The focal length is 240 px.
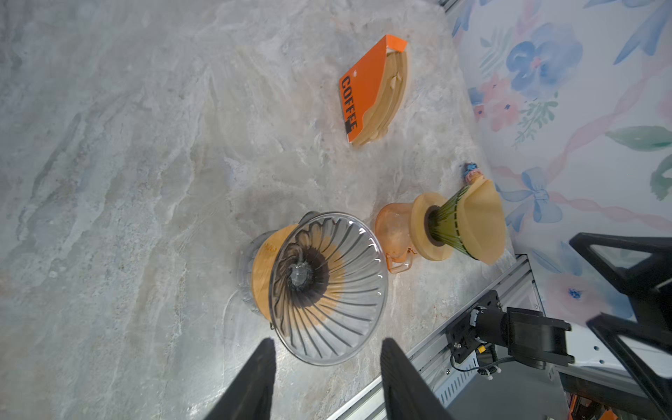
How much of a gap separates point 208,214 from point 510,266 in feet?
2.43

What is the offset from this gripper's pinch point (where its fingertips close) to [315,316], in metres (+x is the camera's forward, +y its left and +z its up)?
(0.133, 0.013, -0.040)

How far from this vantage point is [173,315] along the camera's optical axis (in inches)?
10.74

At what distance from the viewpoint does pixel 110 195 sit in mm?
261

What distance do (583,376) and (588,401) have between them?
152 millimetres

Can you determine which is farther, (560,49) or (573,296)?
(573,296)

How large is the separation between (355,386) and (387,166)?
36.6 centimetres

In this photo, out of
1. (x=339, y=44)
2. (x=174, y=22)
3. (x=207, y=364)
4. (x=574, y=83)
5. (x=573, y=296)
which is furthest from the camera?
(x=573, y=296)

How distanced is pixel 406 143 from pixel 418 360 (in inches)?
15.96

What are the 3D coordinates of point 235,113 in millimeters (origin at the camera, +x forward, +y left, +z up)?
(342, 138, 138)

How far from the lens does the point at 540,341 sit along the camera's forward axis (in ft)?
1.27

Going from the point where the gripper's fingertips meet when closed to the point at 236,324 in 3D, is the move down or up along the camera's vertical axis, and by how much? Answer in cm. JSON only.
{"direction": "down", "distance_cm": 8.0}

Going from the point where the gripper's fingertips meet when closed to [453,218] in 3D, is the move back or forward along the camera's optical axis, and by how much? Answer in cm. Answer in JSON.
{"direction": "forward", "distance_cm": 20.1}

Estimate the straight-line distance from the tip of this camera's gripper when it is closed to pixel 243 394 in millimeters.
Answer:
38

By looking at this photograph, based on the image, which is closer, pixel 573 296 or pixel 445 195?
pixel 445 195

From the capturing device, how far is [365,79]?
1.256 feet

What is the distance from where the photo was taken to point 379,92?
363mm

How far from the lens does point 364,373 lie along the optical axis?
380 mm

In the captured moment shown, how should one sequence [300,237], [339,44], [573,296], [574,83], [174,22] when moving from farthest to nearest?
[573,296], [574,83], [339,44], [174,22], [300,237]

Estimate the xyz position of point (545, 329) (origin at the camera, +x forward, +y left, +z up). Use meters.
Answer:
(0.388, -0.356, -0.176)

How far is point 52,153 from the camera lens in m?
0.24

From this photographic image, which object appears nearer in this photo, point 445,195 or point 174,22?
point 174,22

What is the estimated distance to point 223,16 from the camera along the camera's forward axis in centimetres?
35.6

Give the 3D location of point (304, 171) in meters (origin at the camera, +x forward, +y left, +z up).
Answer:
(0.382, 0.042, 0.066)

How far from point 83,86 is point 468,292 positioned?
716 mm

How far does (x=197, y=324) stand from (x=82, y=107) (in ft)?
0.86

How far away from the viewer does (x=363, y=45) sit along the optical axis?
491 mm
